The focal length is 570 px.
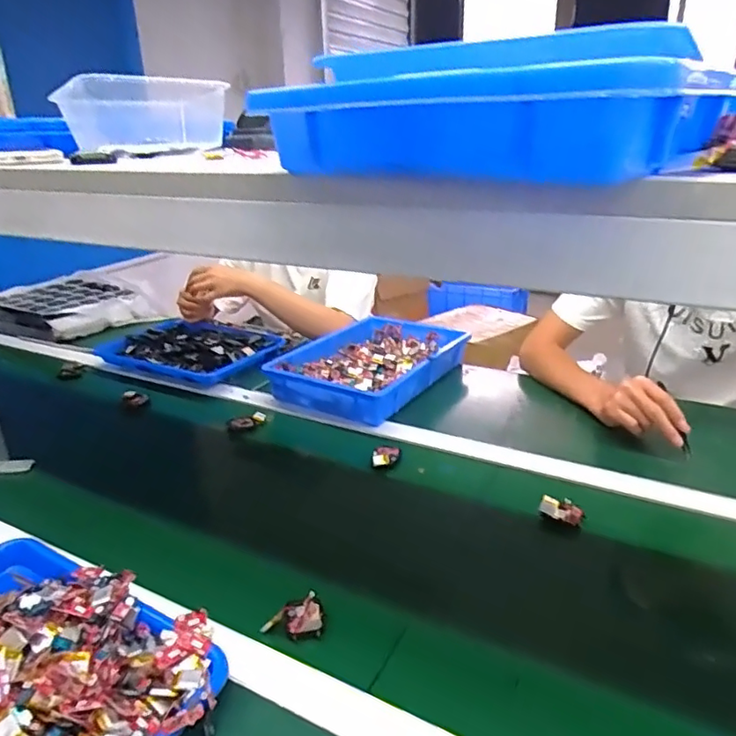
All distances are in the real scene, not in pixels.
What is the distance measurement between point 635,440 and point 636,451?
17 millimetres

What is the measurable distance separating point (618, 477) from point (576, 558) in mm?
127

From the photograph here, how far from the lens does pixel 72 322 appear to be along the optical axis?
50.54 inches

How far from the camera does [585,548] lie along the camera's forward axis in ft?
2.569

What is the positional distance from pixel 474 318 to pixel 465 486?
185.3cm

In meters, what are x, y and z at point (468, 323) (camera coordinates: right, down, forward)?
(0.452, -0.199, 2.562)

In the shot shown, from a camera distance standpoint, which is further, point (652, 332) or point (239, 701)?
point (652, 332)

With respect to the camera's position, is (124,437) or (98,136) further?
(124,437)

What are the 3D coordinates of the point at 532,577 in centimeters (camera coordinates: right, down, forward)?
(22.5, 28.8, 78.4)

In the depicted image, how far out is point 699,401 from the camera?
1.019 meters

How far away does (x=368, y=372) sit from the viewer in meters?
1.021

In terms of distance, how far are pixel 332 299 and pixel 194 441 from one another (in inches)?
16.00

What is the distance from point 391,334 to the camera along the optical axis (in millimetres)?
1182

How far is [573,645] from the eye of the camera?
0.765m

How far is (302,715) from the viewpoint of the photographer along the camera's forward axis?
0.487 m

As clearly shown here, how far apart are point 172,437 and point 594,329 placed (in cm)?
117.3

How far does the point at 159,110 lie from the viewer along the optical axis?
24.43 inches

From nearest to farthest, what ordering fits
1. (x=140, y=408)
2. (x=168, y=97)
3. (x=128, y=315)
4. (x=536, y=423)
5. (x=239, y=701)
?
(x=239, y=701)
(x=168, y=97)
(x=536, y=423)
(x=140, y=408)
(x=128, y=315)

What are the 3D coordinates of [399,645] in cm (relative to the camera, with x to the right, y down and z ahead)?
(2.9, 25.5, 52.5)

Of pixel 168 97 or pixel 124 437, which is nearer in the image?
pixel 168 97

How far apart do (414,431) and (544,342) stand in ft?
1.102

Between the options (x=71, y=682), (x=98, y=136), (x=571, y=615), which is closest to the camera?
(x=71, y=682)

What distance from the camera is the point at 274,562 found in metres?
1.168
